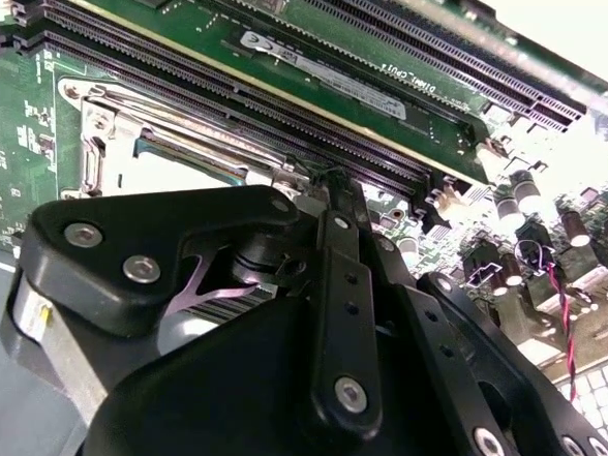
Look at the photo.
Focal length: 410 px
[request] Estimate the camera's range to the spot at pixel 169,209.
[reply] ~9.2cm
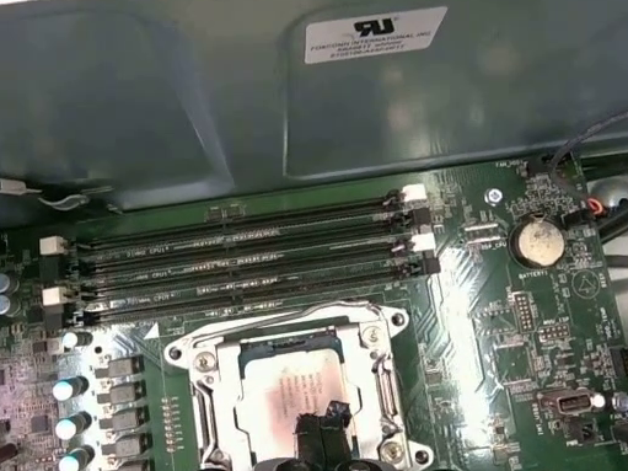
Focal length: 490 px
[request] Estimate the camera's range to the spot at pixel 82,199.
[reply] ~19.1cm
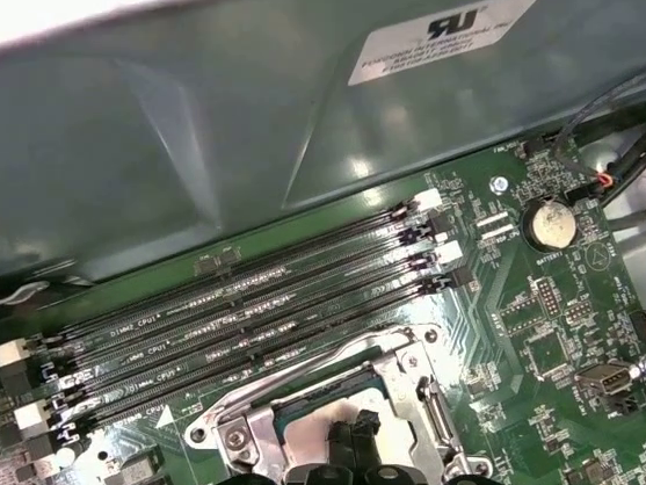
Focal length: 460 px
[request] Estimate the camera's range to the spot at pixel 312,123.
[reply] ~9.3cm
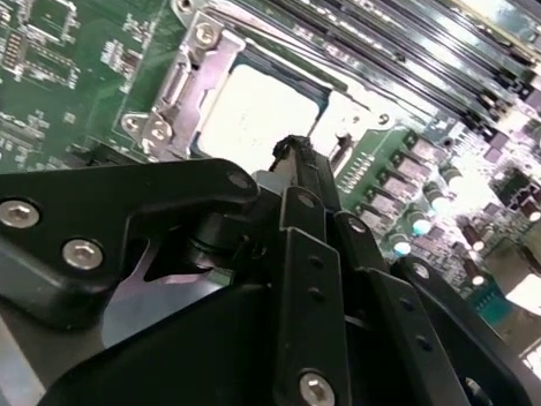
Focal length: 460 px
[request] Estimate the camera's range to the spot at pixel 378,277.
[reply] ~10.2cm
